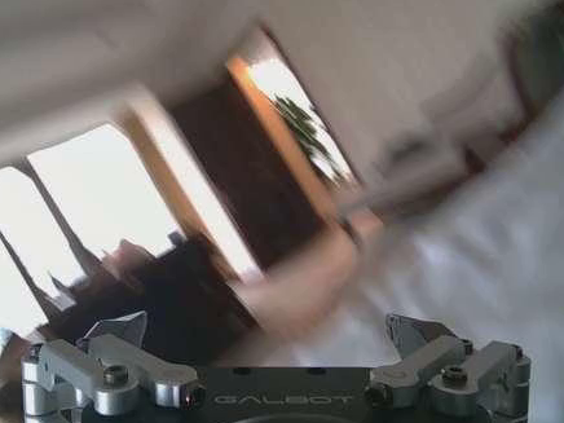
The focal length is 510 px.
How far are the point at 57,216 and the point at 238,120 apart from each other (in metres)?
1.877

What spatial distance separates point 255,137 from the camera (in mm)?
4884

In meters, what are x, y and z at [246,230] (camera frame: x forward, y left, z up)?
(4.844, 0.346, -0.186)

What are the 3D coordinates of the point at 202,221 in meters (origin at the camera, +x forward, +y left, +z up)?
(4.900, 0.778, -0.102)

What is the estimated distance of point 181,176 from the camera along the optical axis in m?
4.757

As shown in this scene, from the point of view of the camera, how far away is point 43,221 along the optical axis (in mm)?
3905

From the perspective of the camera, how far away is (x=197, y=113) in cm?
468.5

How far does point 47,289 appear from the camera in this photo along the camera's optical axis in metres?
3.812

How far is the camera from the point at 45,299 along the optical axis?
379.8 centimetres

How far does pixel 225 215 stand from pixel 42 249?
5.400ft

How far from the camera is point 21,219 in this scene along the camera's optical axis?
380.5cm

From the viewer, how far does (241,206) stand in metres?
4.845

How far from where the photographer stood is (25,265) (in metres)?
3.785

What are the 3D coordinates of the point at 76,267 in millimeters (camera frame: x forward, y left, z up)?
(3931, 1636, -446)
